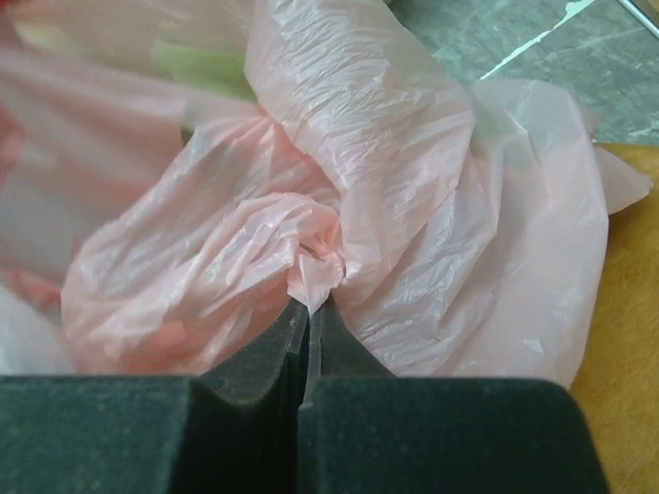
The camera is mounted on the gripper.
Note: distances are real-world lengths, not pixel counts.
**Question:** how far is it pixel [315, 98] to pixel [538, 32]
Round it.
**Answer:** 10 in

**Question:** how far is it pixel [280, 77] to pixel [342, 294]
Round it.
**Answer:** 3 in

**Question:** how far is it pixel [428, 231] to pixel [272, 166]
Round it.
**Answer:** 2 in

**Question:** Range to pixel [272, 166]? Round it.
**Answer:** 6 in

